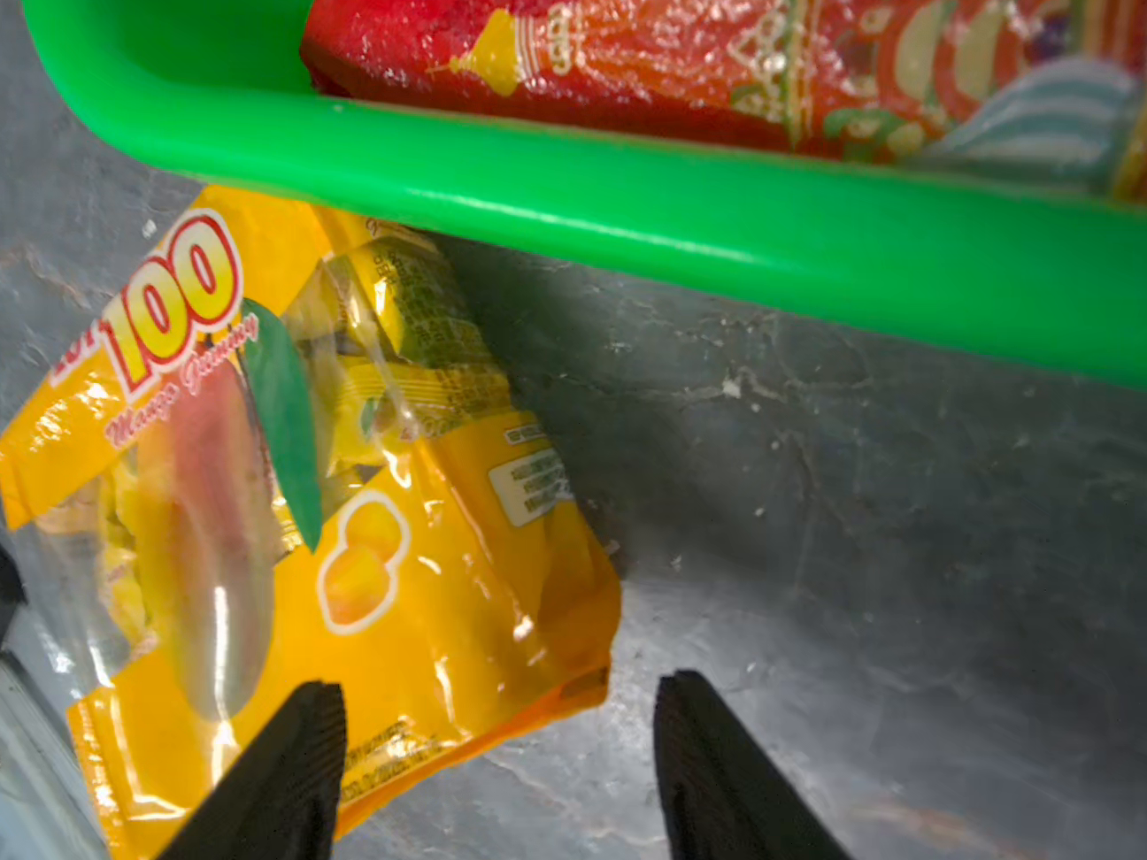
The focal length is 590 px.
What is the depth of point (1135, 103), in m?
0.08
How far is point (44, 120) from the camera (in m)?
0.28
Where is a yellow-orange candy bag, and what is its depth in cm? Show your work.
Pixel: (290, 487)
Opposite edges: (144, 260), (400, 791)
Size in pixels = √((400 - 144)² + (791 - 260)²) = 589 px
Physical size ≈ 14.5 cm
Depth = focal length · physical size / size in pixels = 590 · 14.5 / 589 = 14.5 cm
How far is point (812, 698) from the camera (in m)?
0.15
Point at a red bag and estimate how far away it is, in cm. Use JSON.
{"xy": [1104, 34], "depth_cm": 8.2}
